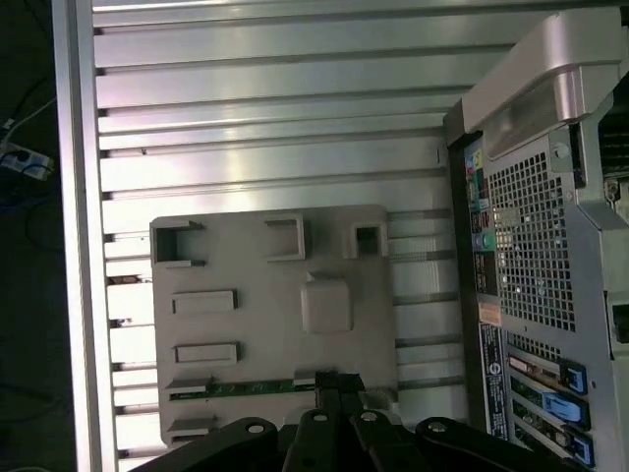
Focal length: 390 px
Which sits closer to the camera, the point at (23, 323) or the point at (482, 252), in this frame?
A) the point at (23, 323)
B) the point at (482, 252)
B)

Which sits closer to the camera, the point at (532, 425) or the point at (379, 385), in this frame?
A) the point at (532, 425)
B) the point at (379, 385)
A)

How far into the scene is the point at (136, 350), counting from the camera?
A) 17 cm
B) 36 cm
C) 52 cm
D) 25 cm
B)

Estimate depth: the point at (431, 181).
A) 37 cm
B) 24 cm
A)

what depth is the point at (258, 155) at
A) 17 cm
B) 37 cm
B)

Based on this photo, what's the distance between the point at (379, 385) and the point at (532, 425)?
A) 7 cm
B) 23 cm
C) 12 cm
C)

